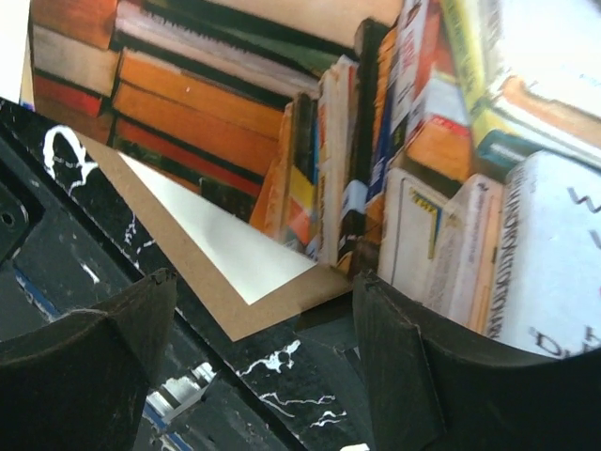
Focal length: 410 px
[request] Tell me the distance between the camera and pixel x=525, y=285. Measure in cm.
[reply] Approximately 13.9 centimeters.
[request] How far does the camera sit from pixel x=67, y=325? Measure in cm.
[reply] I'd say 8.8 centimeters.
[request] What distance separates pixel x=109, y=171 from the camera? Measure in cm.
[reply] Roughly 17.2 centimeters from the viewpoint.
[request] How far away from the viewer does pixel x=370, y=184 sit? Measure in cm.
[reply] It's 14.3 centimeters away.
[request] What is the distance between the camera and pixel x=143, y=229? Measure in cm.
[reply] Approximately 18.1 centimeters.
[request] Depth comparison between pixel x=538, y=293 and pixel x=493, y=346: which is farther?
[reply] Farther: pixel x=538, y=293
